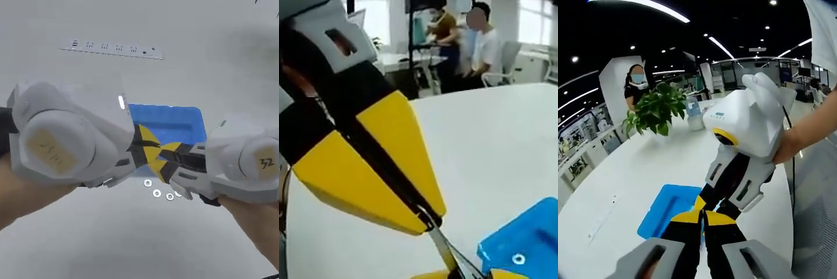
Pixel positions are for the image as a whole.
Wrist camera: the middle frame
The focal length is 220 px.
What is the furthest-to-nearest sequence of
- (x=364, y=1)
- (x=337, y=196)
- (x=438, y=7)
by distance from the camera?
(x=364, y=1) → (x=438, y=7) → (x=337, y=196)

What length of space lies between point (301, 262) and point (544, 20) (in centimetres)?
573.9

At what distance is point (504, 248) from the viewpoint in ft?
0.685

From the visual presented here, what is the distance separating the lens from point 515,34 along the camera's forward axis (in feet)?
11.638

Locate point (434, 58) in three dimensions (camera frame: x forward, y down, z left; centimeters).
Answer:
(218.1, -84.4, -13.1)

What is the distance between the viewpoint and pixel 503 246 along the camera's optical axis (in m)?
0.206

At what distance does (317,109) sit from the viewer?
0.251 feet

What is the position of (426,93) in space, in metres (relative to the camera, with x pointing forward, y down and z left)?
(2.380, -0.501, -0.079)

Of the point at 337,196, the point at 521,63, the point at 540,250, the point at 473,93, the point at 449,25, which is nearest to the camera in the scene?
the point at 337,196

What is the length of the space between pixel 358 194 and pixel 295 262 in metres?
0.274

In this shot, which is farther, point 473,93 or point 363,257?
point 473,93

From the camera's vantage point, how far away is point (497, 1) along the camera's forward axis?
313.7 cm

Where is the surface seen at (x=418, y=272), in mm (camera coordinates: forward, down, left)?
(219, 149, 7)

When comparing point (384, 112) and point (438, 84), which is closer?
point (384, 112)

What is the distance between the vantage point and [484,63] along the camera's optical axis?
6.193 ft

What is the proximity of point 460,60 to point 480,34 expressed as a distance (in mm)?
489

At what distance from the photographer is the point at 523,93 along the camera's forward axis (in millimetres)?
827

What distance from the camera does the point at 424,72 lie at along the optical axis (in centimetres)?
222.9

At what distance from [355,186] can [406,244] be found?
22.2 centimetres

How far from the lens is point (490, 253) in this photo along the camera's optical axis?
0.621 ft

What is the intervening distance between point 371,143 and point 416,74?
2.278 meters

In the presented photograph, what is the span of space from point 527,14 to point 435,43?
3422mm
